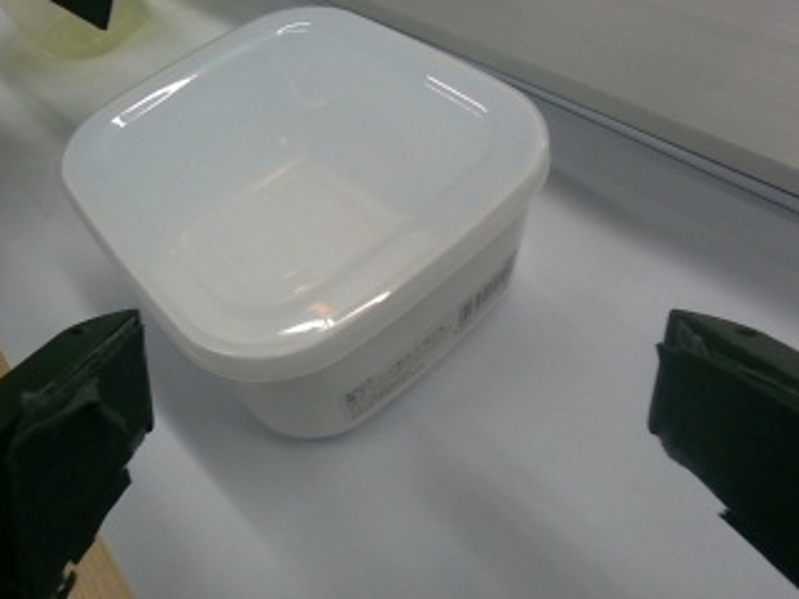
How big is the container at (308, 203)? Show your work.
Physical span ≈ 12.9 cm
Edge pixels: (188, 57), (464, 332)
Span in the image = √((464 − 188)² + (332 − 57)²) = 390 px
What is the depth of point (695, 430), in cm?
8.2
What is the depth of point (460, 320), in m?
0.17
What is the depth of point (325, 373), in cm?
13.2
